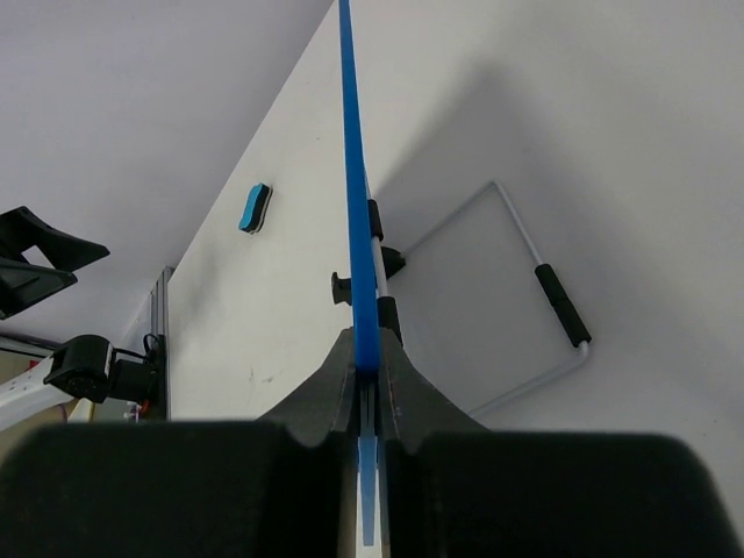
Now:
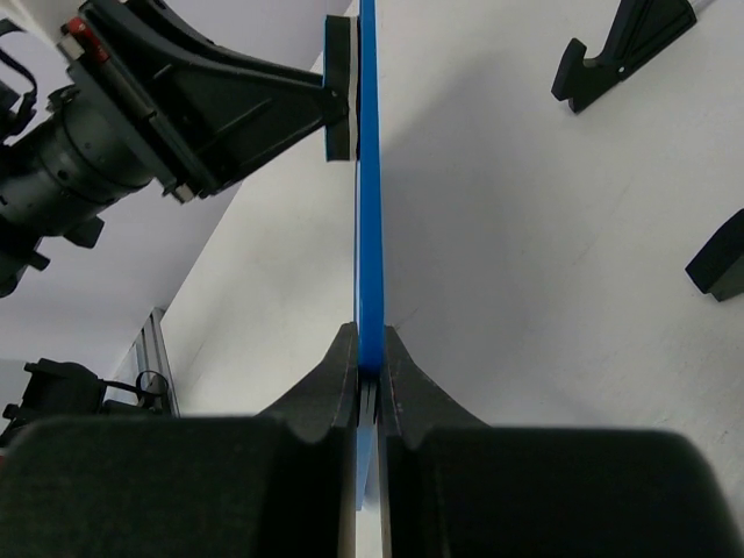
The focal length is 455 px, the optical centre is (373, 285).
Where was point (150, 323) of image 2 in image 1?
[161, 280]
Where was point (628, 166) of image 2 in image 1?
hidden
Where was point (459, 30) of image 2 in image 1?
[363, 130]
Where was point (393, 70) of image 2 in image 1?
[325, 136]
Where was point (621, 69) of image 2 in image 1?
[396, 264]
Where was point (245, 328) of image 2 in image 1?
[210, 325]
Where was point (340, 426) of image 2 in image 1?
on the gripper
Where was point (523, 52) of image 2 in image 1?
[379, 192]
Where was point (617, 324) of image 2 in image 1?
hidden
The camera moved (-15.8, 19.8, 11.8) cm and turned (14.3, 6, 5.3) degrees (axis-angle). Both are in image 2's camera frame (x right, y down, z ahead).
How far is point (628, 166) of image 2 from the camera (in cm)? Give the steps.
In image 1: hidden, so can't triangulate
Estimated depth ≈ 23.5 cm
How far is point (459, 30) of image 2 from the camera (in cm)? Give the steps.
In image 1: (363, 130)
Lens distortion: small
With the camera's turn undone = (363, 130) rotated by (-14.3, -6, -5.3) degrees = (308, 252)
Parallax in y = 252 - 30 = 222 px
Pixels from centre = 252 - 285 = -33 px
Depth = (focal length × move down - pixels from centre × move ahead) / parallax = (455 × 19.8 - (-33) × 11.8) / 222 = (9009 - (-389.4)) / 222 = 9398.4 / 222 = 42.3 cm
